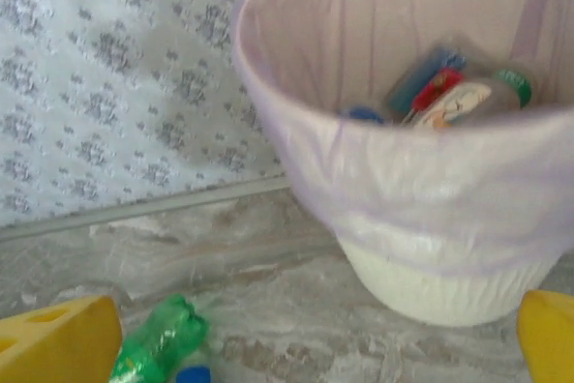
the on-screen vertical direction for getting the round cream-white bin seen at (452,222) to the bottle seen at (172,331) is down
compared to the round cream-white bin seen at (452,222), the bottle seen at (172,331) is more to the left in this shot.
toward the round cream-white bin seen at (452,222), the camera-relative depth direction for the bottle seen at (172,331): closer
